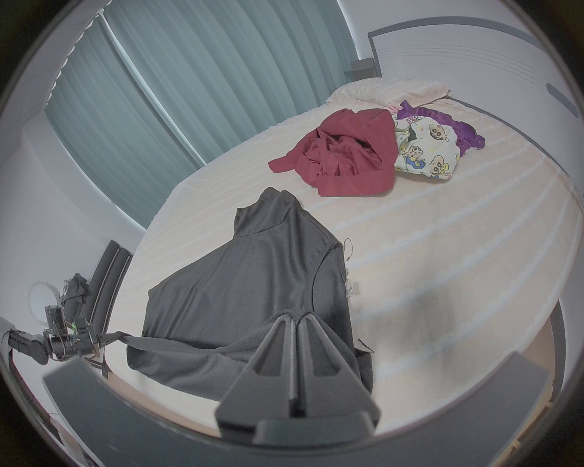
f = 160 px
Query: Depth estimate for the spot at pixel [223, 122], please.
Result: 121 centimetres
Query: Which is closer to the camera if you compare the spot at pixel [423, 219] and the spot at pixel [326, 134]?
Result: the spot at pixel [423, 219]
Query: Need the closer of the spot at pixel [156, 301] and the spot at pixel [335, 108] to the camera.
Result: the spot at pixel [156, 301]
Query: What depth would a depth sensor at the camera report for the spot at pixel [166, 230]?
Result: 68 centimetres
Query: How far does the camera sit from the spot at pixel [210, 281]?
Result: 32 centimetres
